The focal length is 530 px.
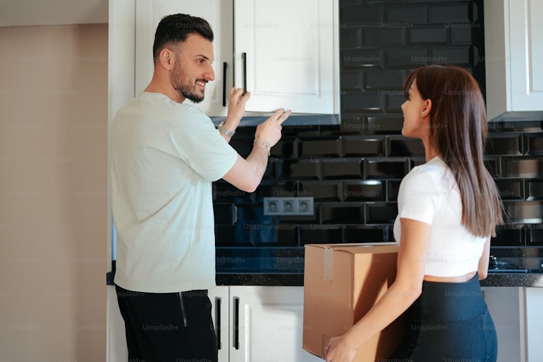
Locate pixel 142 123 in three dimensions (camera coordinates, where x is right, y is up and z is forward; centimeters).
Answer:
(-40, 18, 167)

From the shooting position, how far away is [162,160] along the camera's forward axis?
1.67 meters

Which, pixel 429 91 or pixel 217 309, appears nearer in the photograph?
pixel 429 91

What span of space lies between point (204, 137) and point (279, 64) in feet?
2.57

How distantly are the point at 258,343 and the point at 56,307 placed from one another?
126 cm

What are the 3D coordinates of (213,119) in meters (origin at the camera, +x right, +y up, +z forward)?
(-0.26, 0.27, 2.40)

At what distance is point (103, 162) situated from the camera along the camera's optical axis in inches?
109

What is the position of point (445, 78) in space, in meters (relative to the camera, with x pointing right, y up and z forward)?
(0.43, 0.26, 1.31)

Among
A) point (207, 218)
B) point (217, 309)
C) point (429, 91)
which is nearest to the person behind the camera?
point (429, 91)

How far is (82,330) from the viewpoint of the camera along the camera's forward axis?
2.76 metres

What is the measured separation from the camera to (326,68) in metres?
2.32

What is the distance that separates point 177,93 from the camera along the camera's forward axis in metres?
1.86

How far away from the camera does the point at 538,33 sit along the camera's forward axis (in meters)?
2.23

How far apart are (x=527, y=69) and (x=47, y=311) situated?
2569mm

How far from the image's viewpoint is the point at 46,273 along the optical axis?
9.16 ft

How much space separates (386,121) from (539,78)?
0.71 metres

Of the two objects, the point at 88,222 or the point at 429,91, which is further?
the point at 88,222

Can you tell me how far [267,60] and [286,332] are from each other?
1123mm

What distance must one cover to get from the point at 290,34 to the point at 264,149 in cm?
66

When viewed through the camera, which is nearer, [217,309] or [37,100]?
[217,309]

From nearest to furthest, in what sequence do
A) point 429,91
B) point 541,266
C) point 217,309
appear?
point 429,91 → point 217,309 → point 541,266

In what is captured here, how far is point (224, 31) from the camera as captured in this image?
2.32 meters

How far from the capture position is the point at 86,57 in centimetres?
280
